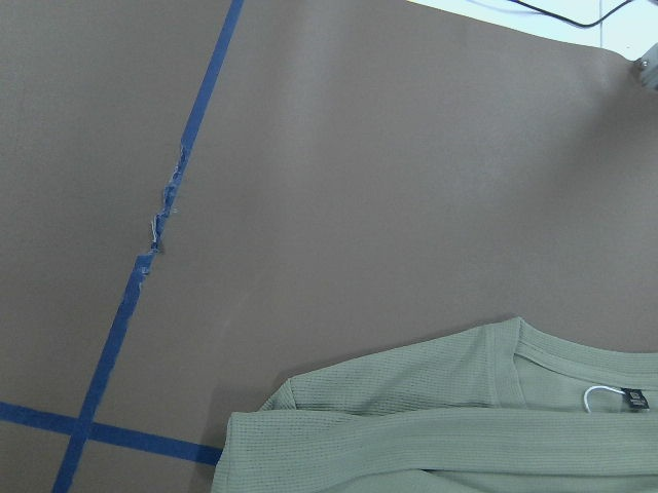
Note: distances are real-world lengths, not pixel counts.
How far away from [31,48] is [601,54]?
0.487 metres

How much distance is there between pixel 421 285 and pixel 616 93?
0.880 feet

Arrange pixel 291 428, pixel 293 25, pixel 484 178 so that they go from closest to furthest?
pixel 291 428
pixel 484 178
pixel 293 25

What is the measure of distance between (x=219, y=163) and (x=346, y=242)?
11.1cm

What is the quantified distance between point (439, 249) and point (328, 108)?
0.468 feet

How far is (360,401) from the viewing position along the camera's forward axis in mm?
313

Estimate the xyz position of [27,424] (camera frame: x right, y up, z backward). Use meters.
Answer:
(-0.179, -0.104, -0.281)

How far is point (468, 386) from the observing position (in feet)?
1.060

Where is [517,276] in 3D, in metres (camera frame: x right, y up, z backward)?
(0.140, -0.021, -0.357)

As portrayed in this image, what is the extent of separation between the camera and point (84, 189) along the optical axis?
334 millimetres

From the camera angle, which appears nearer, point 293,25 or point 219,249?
point 219,249

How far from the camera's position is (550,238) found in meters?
0.371

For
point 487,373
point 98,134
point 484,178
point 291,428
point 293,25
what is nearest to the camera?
point 291,428

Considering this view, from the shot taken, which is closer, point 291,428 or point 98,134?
point 291,428

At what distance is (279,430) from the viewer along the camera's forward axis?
28.8 centimetres

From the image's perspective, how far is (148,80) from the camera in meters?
0.370

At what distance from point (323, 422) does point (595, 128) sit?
0.337 metres

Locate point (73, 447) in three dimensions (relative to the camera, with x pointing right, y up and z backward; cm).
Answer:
(-15.1, -11.7, -28.0)

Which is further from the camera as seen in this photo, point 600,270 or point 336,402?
point 600,270

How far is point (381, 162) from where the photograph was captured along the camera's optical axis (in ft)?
1.225

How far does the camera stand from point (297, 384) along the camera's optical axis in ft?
1.006

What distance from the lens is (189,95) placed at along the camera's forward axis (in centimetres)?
37.1

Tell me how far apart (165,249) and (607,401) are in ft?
1.067
